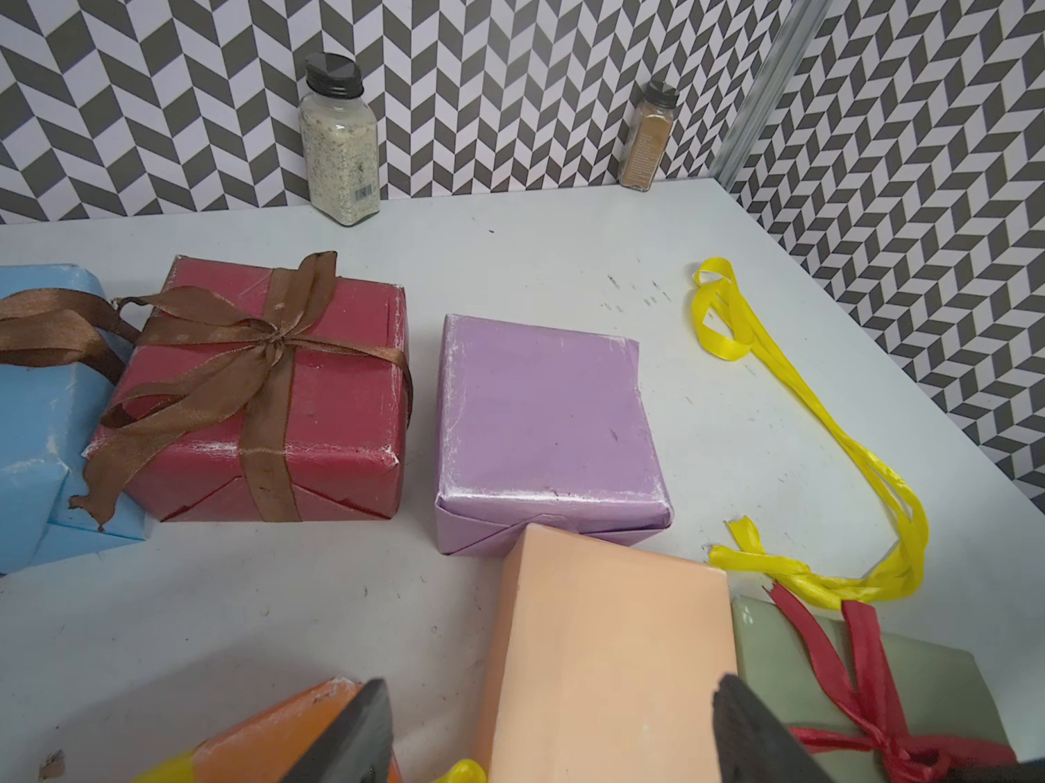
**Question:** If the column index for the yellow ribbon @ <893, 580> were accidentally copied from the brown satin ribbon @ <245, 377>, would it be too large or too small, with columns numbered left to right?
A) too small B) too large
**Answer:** A

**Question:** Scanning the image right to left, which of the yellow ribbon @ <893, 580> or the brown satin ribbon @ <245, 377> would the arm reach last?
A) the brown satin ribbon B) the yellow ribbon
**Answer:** A

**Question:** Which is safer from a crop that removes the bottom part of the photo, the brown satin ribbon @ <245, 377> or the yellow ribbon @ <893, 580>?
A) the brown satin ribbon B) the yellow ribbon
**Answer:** A

